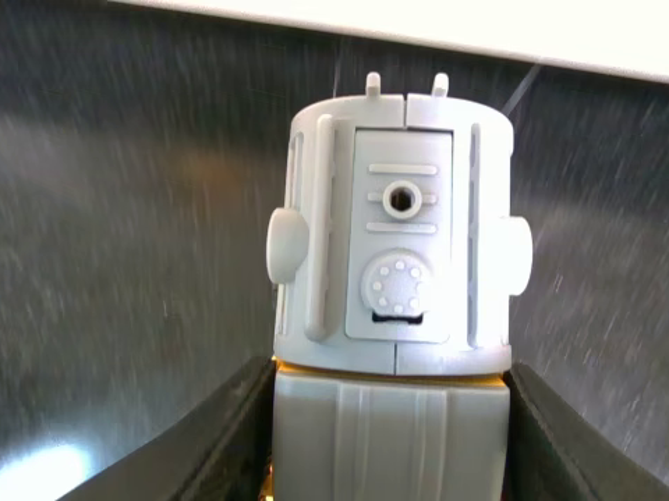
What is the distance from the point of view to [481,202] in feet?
0.26

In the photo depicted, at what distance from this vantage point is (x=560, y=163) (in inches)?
9.43

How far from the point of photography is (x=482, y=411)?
77 millimetres

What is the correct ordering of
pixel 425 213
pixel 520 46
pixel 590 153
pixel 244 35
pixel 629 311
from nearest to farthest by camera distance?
pixel 425 213
pixel 520 46
pixel 629 311
pixel 590 153
pixel 244 35

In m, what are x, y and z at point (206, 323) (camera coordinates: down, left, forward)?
(0.037, 0.064, 0.233)

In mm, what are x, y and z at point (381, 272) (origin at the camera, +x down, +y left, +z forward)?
(4, -8, 77)

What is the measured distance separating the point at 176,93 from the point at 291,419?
245mm

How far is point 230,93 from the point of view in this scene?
0.880 ft

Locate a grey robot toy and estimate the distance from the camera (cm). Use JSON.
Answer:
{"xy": [400, 238], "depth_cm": 8.0}

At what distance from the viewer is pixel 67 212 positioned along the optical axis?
0.26 m

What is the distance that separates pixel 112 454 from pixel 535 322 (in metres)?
0.21

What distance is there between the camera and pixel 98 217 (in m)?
0.25

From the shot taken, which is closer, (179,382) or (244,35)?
(179,382)

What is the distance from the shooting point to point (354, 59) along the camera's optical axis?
0.876ft

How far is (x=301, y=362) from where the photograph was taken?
8.0 centimetres

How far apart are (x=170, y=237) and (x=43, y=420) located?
0.350ft

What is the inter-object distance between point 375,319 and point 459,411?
0.074 feet

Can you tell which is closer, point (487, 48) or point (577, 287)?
point (487, 48)
